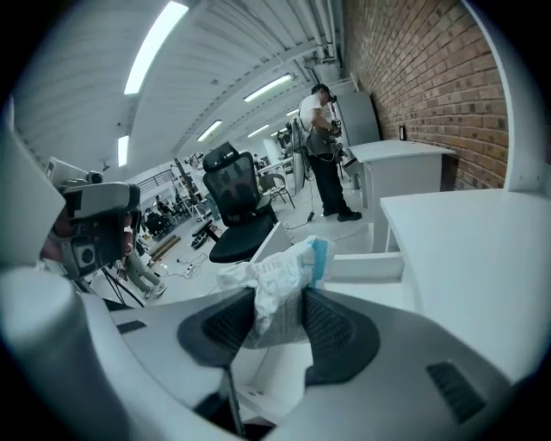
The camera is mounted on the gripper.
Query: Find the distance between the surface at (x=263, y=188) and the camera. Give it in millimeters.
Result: It's about 2359 millimeters away.
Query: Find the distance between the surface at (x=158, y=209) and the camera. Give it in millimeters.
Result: It's about 3454 millimeters away.
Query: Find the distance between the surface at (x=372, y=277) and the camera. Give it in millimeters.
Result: It's about 271 millimeters away.
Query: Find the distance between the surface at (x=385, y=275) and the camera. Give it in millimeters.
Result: It's about 250 millimeters away.
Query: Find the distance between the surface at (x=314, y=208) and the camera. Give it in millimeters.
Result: It's about 2071 millimeters away.
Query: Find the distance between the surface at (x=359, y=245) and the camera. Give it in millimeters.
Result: It's about 1064 millimeters away.
